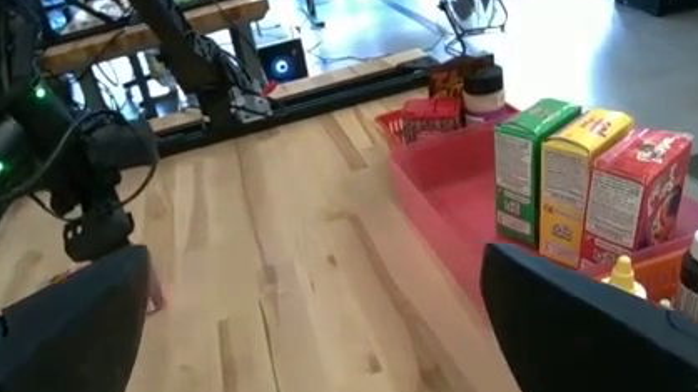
| the spot at 156,326 z distance from camera | 20.8 in |
| the spot at 675,374 vs the spot at 413,282 nearer | the spot at 675,374 |
| viewer distance to the spot at 667,382 | 2.8 in |
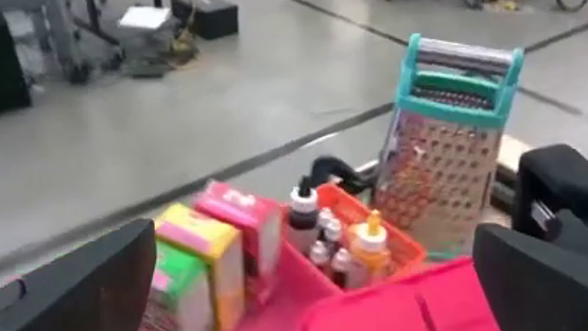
| the spot at 106,315 z distance from camera | 3.2 in |
| the spot at 569,71 vs the spot at 314,244 nearer | the spot at 314,244 |
| viewer distance to the spot at 159,201 | 77.2 in |
